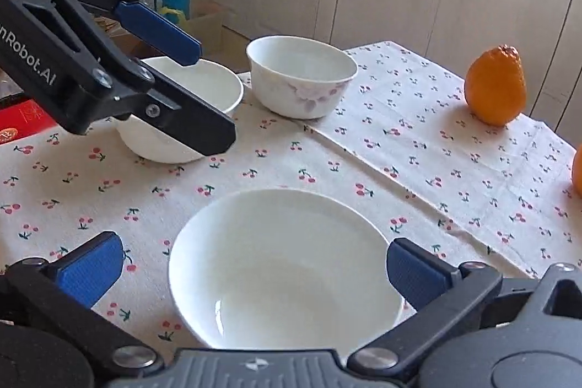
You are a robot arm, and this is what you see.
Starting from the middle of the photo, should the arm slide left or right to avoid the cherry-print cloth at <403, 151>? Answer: left
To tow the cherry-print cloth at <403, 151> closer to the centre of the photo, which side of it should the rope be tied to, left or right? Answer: left
